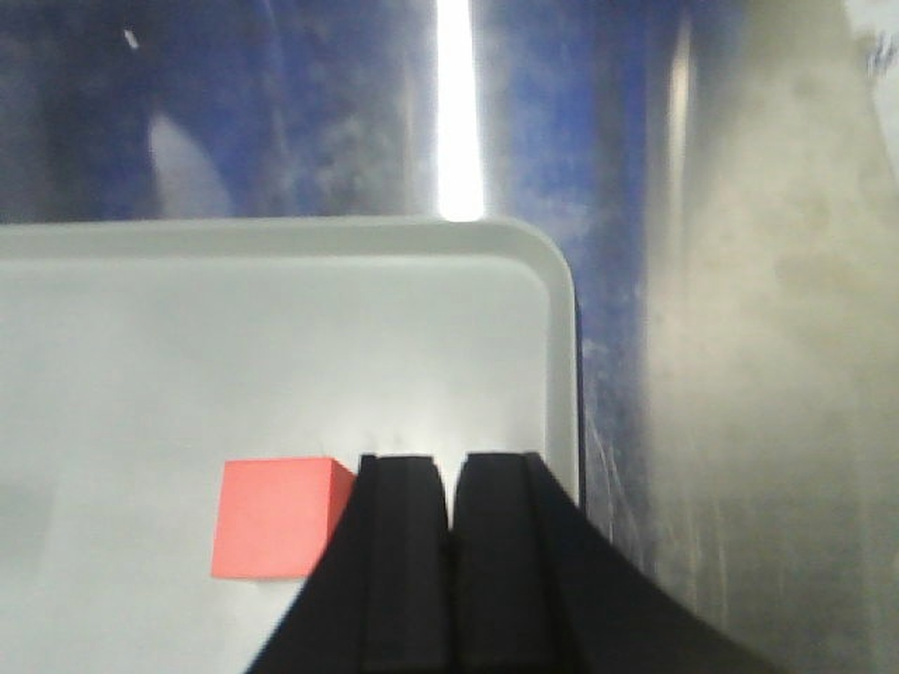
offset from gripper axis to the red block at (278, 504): 2.0 in to the left / 2.4 in down
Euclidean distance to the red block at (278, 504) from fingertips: 4.3 in
